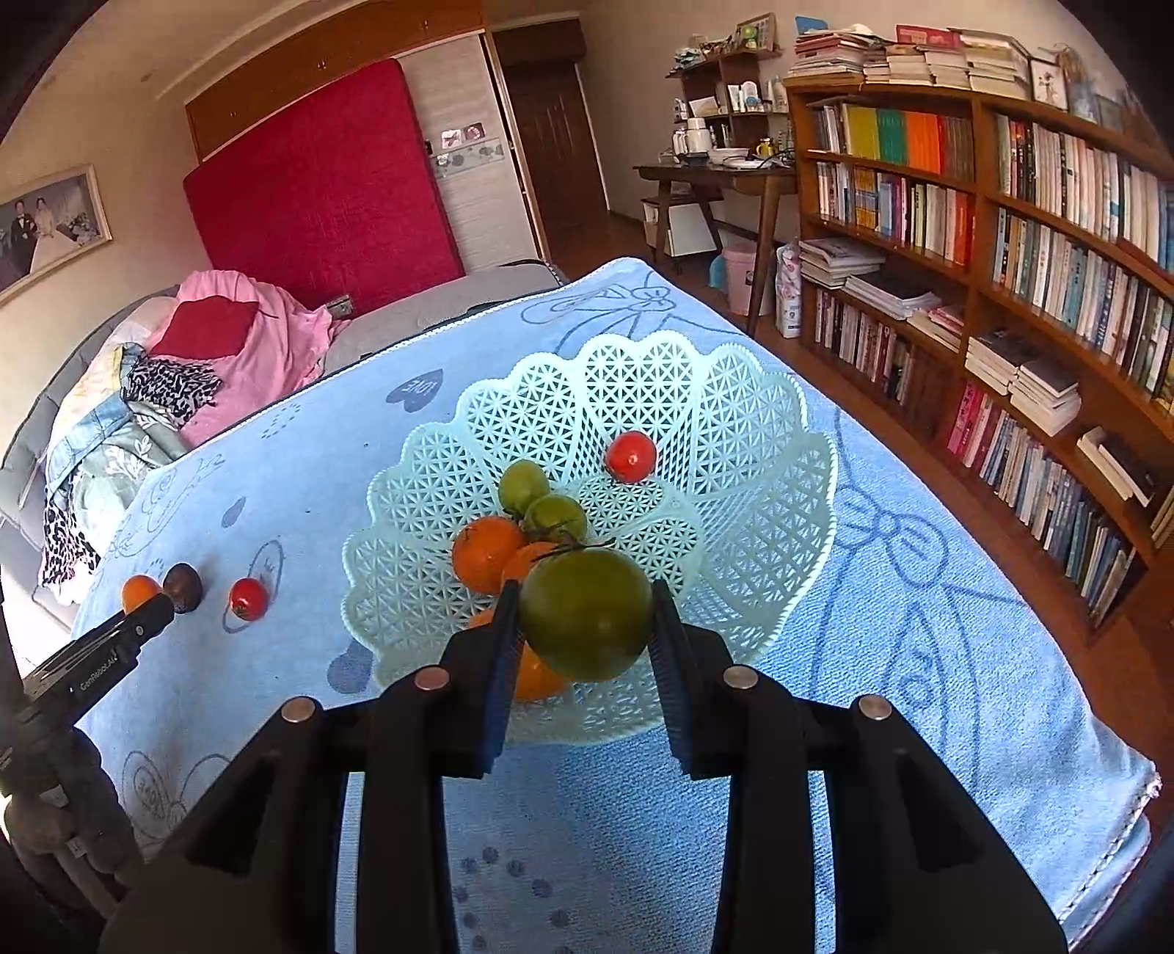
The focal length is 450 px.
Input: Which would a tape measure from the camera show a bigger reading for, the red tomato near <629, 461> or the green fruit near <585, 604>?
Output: the red tomato
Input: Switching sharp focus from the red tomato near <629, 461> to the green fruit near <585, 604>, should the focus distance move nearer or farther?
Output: nearer
